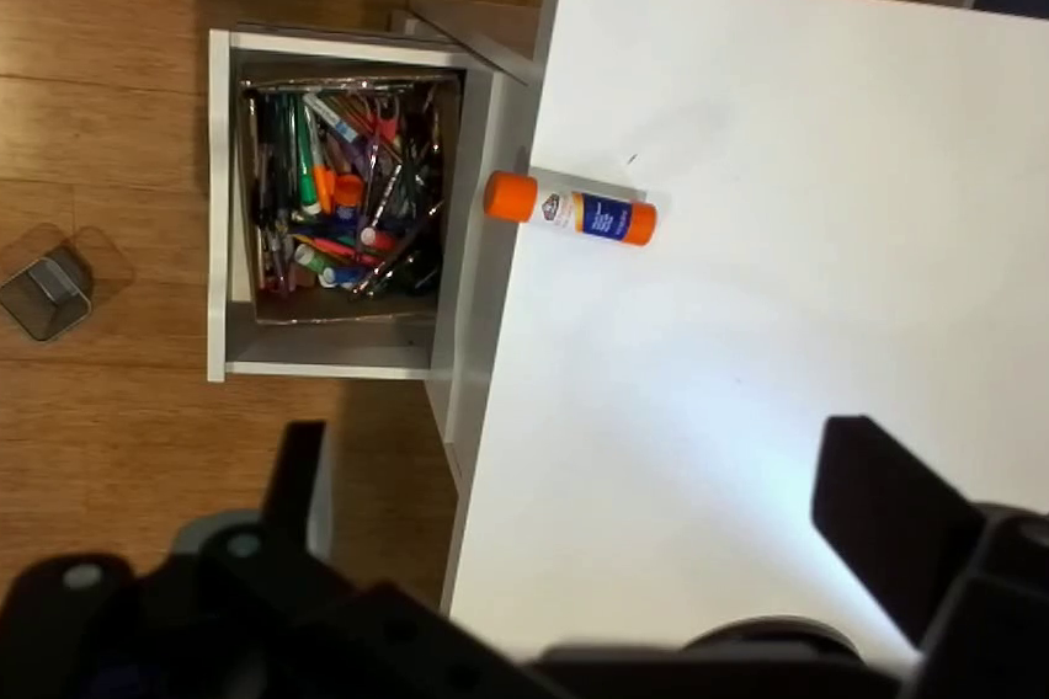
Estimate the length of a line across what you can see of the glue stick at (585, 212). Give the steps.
Actual size ≈ 10.6 cm
Opposite edges: (485, 191), (654, 227)
Apparent size = √((654 - 485)² + (227 - 191)²) = 173 px
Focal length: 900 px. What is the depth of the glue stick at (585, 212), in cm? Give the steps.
Distance = focal length · actual size / apparent size = 900 · 10.6 / 173 = 55.1 cm
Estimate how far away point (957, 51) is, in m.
0.545
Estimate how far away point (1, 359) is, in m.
1.353
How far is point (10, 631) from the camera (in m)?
0.099
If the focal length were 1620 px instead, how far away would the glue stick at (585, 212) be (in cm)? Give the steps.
Distance = focal length · actual size / apparent size = 1620 · 10.6 / 173 = 99.3 cm
